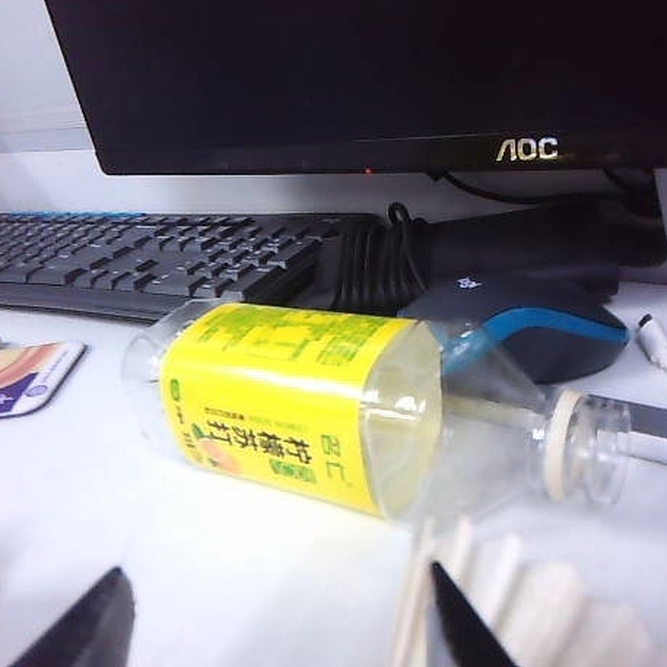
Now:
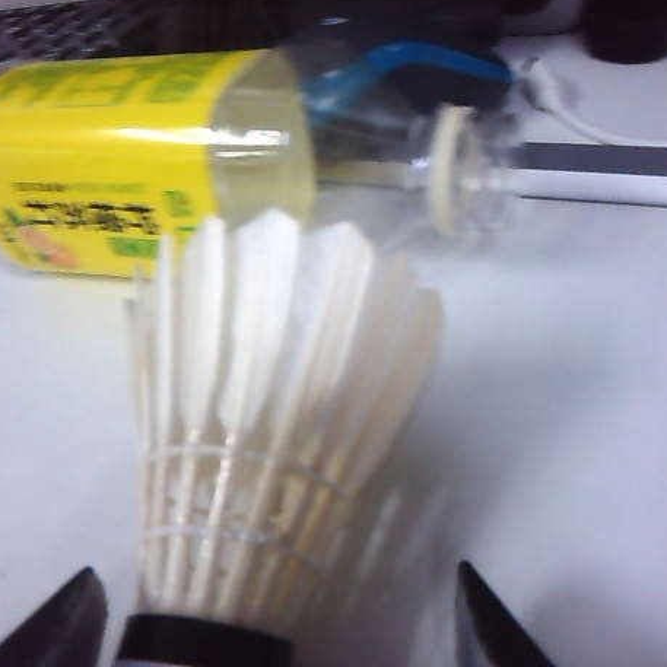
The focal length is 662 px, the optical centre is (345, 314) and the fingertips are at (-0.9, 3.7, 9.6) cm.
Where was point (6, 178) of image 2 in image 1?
[199, 402]
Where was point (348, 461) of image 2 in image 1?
out of view
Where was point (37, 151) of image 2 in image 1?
[226, 386]
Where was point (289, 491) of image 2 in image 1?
out of view
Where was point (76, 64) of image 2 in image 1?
[263, 313]
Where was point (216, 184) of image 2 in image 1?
[363, 435]
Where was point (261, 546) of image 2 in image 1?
out of view
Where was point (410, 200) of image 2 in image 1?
[527, 462]
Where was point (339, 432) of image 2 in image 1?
out of view
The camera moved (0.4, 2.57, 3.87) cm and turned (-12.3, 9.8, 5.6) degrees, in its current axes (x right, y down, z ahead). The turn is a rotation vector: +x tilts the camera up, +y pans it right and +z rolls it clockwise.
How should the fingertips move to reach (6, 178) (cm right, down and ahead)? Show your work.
In image 1: (199, 402)
Lens distortion: small
With the camera's turn undone = (199, 402) rotated by (12.3, -9.8, -5.6) degrees = (79, 280)
Parallax in y = 280 - 178 = 102 px
Pixels from centre = 280 - 314 = -34 px
Depth = (focal length * move down - pixels from centre * move ahead) / parallax = (662 * 2.57 - (-34) * 3.87) / 102 = (1701.34 - (-131.58)) / 102 = 1832.92 / 102 = 18.0 cm
Right of the camera = (x - centre x) * depth / focal length = (6 - 345) * 18.0 / 662 = -9.2 cm
Down from the camera = (y - centre y) * depth / focal length = (178 - 314) * 18.0 / 662 = -3.7 cm
From the fingertips = (right, down, depth) - fingertips = (-9.2, -3.7, 18.0) - (-0.9, 3.7, 9.6) = (-8.3, -7.4, 8.4) cm
Would closing now pinch that exact spot? no
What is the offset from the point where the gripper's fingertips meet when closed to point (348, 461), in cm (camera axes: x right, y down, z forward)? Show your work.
In image 1: out of view, so can't triangulate
Depth by eye ≈ 10.5 cm
Right of the camera = (x - centre x) * depth / focal length = (348 - 345) * 10.5 / 662 = 0.0 cm
Down from the camera = (y - centre y) * depth / focal length = (461 - 314) * 10.5 / 662 = 2.3 cm
From the fingertips = (right, down, depth) - fingertips = (0.0, 2.3, 10.5) - (-0.9, 3.7, 9.6) = (0.9, -1.4, 0.9) cm
Would closing now pinch that exact spot? no
